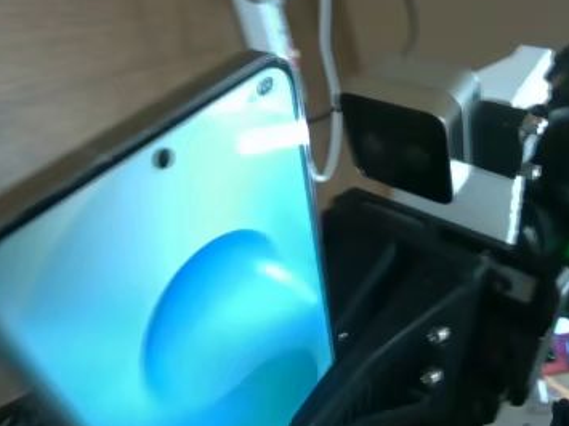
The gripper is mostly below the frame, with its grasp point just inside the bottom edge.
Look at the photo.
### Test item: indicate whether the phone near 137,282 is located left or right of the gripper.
left

